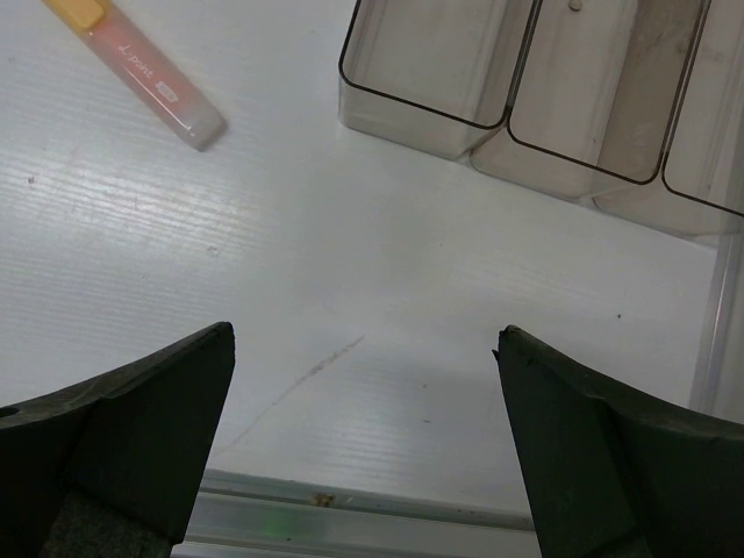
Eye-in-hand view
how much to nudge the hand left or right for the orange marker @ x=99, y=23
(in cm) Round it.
Best guess: 14 cm left.
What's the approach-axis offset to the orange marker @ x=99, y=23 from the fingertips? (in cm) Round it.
About 16 cm.
